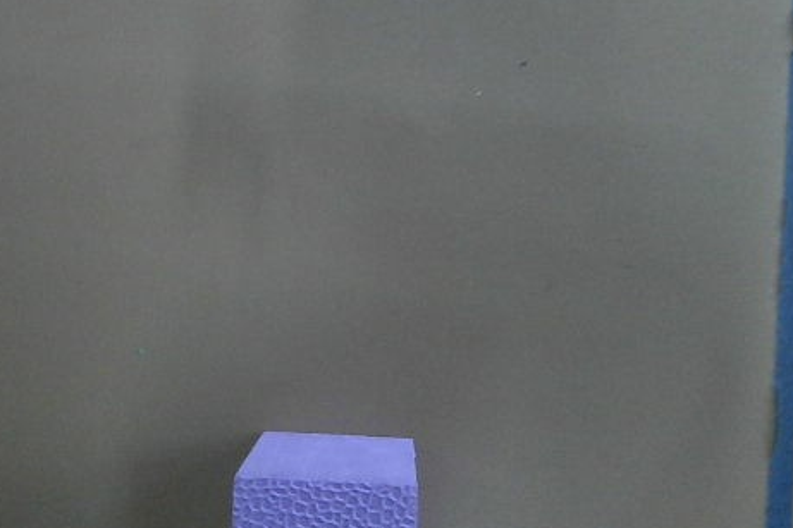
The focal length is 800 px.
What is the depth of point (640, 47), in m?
0.326
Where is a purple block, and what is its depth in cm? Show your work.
Pixel: (320, 499)
Edge pixels: (234, 499), (417, 499)
Span in pixels = 417 - 234 = 183 px
Physical span ~ 6.0 cm
Depth = focal length * physical span / span in pixels = 800 * 6.0 / 183 = 26.2 cm
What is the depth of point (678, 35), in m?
0.325
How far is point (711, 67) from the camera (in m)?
0.323
